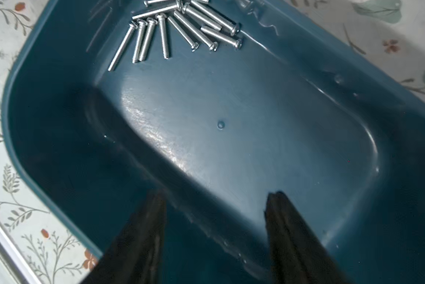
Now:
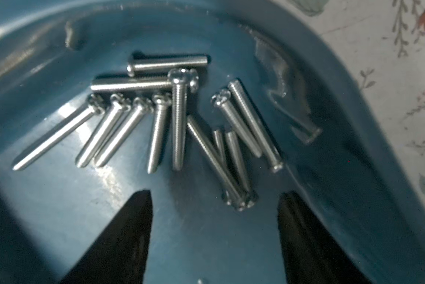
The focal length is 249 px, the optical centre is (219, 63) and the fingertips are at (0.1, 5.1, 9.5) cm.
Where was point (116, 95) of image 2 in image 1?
[142, 19]
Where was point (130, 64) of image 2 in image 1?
[146, 1]
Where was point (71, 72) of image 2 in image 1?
[119, 17]
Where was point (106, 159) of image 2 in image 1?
[145, 55]
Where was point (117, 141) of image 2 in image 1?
[147, 44]
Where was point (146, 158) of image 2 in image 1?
[161, 51]
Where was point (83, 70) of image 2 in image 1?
[126, 12]
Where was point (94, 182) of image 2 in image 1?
[144, 70]
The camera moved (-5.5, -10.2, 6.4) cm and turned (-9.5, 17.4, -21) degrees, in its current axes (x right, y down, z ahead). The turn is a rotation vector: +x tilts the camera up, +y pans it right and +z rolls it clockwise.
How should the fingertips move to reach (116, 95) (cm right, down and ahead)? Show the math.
In image 1: (142, 19)
Lens distortion: small
Without the rotation = (142, 19) rotated by (9.5, -17.4, 21) degrees = (77, -81)
Parallax in y = -81 − 95 = -176 px
Pixels from centre = -81 − 63 = -144 px
Depth = (focal length × move down − pixels from centre × move ahead) ÷ parallax = (249 × (-10.2) − (-144) × 6.4) ÷ (-176) = (-2539.8 − (-921.6)) ÷ (-176) = -1618.2 ÷ (-176) = 9.2 cm
Right of the camera = (x − centre x) × depth ÷ focal length = (116 − 219) × 9.2 ÷ 249 = -3.8 cm
Down from the camera = (y − centre y) × depth ÷ focal length = (95 − 63) × 9.2 ÷ 249 = 1.2 cm
Offset = (right, down, depth) − fingertips = (-3.8, 1.2, 9.2) − (0.1, 5.1, 9.5) = (-3.9, -3.9, -0.3) cm
Would closing now pinch that exact spot? no
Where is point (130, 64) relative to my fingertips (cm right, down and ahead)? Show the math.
In image 1: (146, 1)
Lens distortion: small
Without the rotation = (146, 1) rotated by (9.5, -17.4, 21) degrees = (89, -100)
Parallax in y = -100 − 64 = -164 px
Pixels from centre = -100 − 63 = -163 px
Depth = (focal length × move down − pixels from centre × move ahead) ÷ parallax = (249 × (-10.2) − (-163) × 6.4) ÷ (-164) = (-2539.8 − (-1043.2)) ÷ (-164) = -1496.6 ÷ (-164) = 9.1 cm
Right of the camera = (x − centre x) × depth ÷ focal length = (130 − 219) × 9.1 ÷ 249 = -3.3 cm
Down from the camera = (y − centre y) × depth ÷ focal length = (64 − 63) × 9.1 ÷ 249 = 0.0 cm
Offset = (right, down, depth) − fingertips = (-3.3, 0.0, 9.1) − (0.1, 5.1, 9.5) = (-3.4, -5.1, -0.4) cm
Would closing now pinch that exact spot? no
